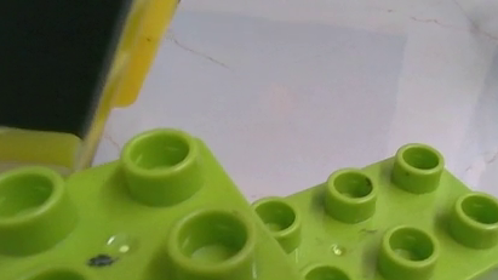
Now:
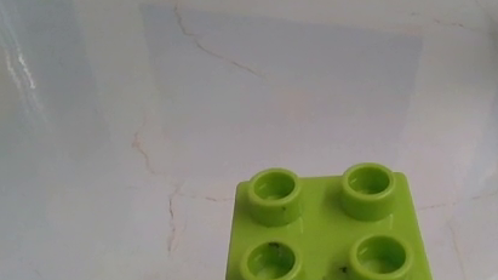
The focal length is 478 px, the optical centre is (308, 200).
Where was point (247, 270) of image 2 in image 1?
moved
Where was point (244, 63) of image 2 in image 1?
[220, 59]
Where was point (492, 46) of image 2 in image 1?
[465, 42]
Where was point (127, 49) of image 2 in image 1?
hidden
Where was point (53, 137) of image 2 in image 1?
hidden
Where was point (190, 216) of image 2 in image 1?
hidden
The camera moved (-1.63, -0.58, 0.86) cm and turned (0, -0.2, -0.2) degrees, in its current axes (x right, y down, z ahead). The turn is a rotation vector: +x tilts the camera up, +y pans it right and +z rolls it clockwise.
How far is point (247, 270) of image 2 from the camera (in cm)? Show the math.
Match in image 1: it moved, so can't triangulate
Depth ~ 7.7 cm
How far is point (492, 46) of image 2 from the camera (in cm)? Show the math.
Match in image 1: (465, 42)
Lens distortion: small
With the camera's turn undone = (465, 42) rotated by (0, 0.2, 0.2) degrees = (467, 42)
Shift in x = 467 - 492 = -25 px
Pixels from centre = 467 - 308 = 159 px
Depth = (focal length * move right - pixels from centre * move ahead) / shift = (478 * (-1.63) - 159 * 0.86) / (-25) = (-779.14 - 136.74) / (-25) = -915.88 / (-25) = 36.6 cm
